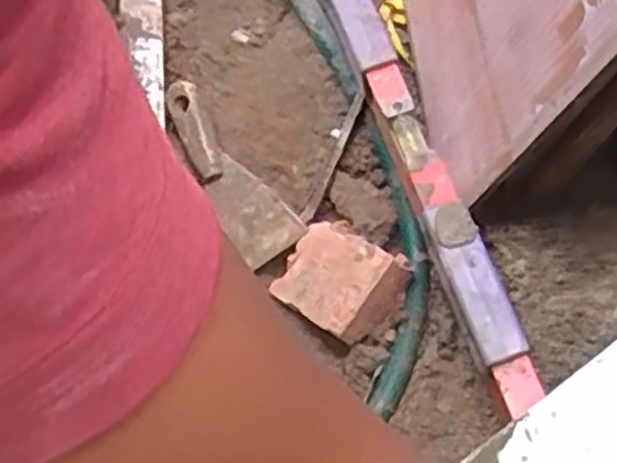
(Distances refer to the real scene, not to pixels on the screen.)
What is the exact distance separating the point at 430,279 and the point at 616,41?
0.738 feet

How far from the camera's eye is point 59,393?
6.00 inches

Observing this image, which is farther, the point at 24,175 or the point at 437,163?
the point at 437,163

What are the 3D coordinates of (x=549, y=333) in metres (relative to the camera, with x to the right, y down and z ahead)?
(0.162, 0.068, 0.528)

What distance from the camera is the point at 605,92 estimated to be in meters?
0.49

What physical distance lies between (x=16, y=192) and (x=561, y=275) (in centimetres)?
46.6

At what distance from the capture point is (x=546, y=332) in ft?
1.74

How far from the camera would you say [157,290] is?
0.16 meters

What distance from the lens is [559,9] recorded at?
0.47 metres

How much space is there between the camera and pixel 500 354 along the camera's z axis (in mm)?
479

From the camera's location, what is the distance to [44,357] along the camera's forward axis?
0.494ft

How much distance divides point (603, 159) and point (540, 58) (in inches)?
4.97

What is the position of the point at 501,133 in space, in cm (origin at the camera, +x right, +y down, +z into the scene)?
(13.1, -6.6, 53.0)

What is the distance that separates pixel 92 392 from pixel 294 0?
0.58 m

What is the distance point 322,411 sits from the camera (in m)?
0.20

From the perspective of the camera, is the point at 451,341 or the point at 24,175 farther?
the point at 451,341

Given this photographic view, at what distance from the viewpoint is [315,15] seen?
2.204ft

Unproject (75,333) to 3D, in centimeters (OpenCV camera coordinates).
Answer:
(-4.3, 1.9, 15.2)

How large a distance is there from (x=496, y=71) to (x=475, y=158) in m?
0.06
